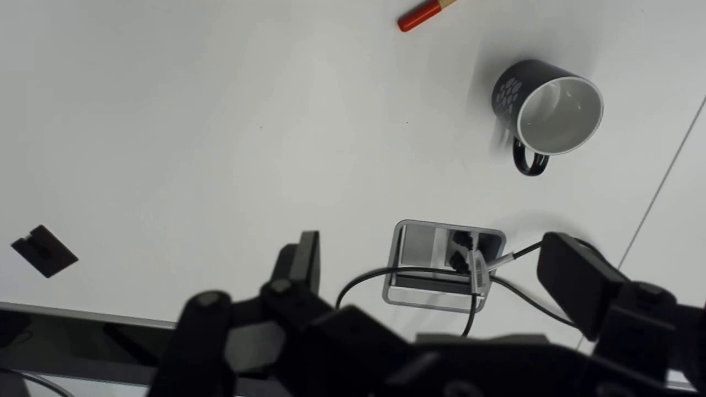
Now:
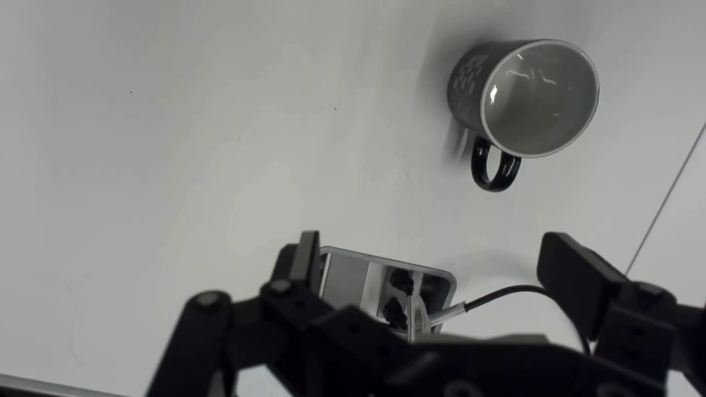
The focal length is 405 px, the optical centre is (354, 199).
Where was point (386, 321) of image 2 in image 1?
[453, 269]
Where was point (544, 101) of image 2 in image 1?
[567, 105]
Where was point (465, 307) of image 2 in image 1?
[514, 256]
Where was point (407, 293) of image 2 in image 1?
[468, 248]
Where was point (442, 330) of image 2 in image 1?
[495, 273]
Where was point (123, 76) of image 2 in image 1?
[256, 114]
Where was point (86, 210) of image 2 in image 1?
[235, 206]
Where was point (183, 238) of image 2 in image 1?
[302, 220]
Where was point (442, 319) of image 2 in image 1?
[496, 265]
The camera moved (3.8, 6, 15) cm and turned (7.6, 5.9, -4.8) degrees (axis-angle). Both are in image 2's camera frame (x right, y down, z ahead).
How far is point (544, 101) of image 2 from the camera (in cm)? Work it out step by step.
Match in image 1: (567, 105)
Lens distortion: small
With the camera's turn undone = (567, 105) rotated by (-7.6, -5.9, 4.8) degrees = (517, 178)
Shift in y = 178 - 101 = 77 px
Pixels from centre = 178 - 199 = -21 px
Depth = (focal length × move down - pixels from centre × move ahead) / shift = (405 × 6 - (-21) × 15) / 77 = (2430 - (-315)) / 77 = 2745 / 77 = 35.6 cm
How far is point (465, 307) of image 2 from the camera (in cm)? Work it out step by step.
Match in image 1: (514, 256)
Lens distortion: small
With the camera's turn undone = (514, 256) rotated by (-7.6, -5.9, 4.8) degrees = (464, 321)
Shift in y = 321 - 307 = 14 px
Pixels from centre = 321 - 199 = 122 px
Depth = (focal length × move down - pixels from centre × move ahead) / shift = (405 × 6 - 122 × 15) / 14 = (2430 - 1830) / 14 = 600 / 14 = 42.9 cm
